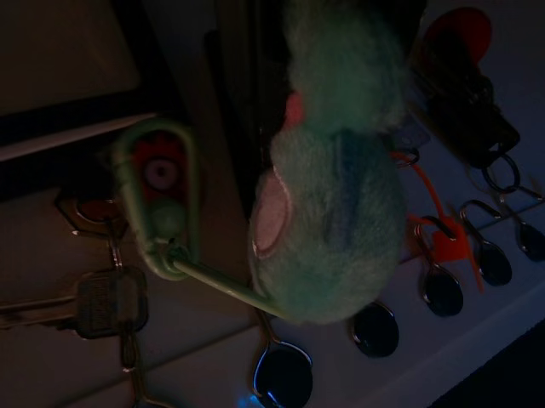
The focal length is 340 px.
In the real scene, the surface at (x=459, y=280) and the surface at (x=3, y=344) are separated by 17.1 centimetres, point to point.
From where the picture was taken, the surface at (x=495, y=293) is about 16.0 centimetres away.
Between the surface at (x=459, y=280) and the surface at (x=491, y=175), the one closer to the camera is the surface at (x=459, y=280).
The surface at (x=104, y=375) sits 9.5 centimetres from the camera.
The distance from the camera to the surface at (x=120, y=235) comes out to 10.3 centimetres.
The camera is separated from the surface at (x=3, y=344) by 9.1 centimetres.
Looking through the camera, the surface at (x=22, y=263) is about 9.7 centimetres away.
